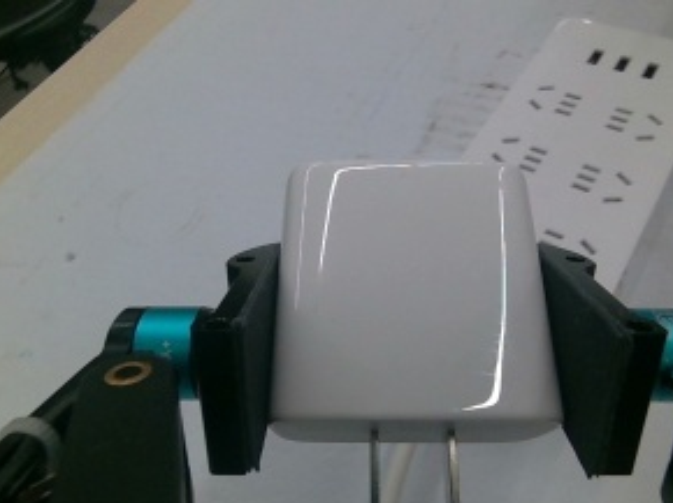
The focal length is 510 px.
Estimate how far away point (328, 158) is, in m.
0.292
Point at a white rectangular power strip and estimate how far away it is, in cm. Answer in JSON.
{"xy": [590, 124], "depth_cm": 24.2}
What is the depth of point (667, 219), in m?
0.242
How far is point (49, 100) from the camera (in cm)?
38.4
